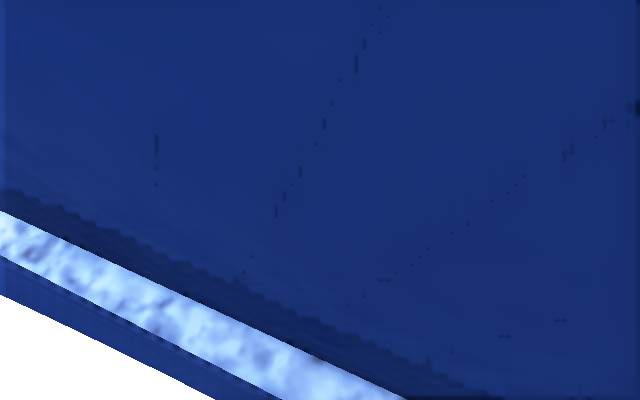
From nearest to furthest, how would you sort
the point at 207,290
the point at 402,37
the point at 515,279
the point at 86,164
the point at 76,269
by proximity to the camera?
the point at 402,37, the point at 515,279, the point at 86,164, the point at 207,290, the point at 76,269

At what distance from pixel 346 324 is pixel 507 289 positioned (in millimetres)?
161

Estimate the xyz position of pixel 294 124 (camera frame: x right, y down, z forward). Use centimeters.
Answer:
(-0.7, -2.0, 10.5)

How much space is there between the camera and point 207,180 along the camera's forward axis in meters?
0.16

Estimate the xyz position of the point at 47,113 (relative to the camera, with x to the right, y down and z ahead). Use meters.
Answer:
(-0.121, -0.038, 0.179)

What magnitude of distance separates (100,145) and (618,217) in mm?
193

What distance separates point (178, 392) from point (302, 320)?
0.27 m

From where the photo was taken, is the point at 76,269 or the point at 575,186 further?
the point at 76,269

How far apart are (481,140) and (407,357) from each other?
0.773ft

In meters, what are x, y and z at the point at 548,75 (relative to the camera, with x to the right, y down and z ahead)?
(0.036, -0.020, 0.064)

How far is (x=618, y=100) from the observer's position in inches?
2.47

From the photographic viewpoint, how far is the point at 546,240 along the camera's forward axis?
101mm

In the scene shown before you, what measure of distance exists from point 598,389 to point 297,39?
0.19 m

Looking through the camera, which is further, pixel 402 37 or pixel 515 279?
pixel 515 279

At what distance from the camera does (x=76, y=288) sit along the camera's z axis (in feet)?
1.92

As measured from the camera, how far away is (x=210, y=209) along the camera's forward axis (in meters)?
0.19

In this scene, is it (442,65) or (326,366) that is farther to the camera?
(326,366)

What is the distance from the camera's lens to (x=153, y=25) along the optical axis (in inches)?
3.78

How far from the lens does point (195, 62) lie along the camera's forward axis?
0.10m

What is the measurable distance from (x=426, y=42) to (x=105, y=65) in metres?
0.10

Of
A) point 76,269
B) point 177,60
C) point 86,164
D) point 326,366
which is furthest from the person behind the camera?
point 76,269

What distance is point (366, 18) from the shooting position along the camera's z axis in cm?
7.0

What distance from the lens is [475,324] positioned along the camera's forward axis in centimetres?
17.1
